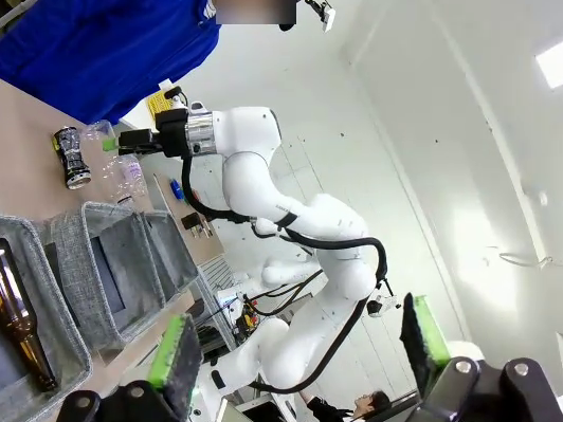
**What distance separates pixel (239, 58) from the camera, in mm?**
3178

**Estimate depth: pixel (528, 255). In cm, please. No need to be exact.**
221

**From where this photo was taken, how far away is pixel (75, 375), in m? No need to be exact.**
0.41

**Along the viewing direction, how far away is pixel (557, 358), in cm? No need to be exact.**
216

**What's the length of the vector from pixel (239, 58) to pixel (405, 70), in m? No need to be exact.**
1.42

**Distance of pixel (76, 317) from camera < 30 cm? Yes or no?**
no

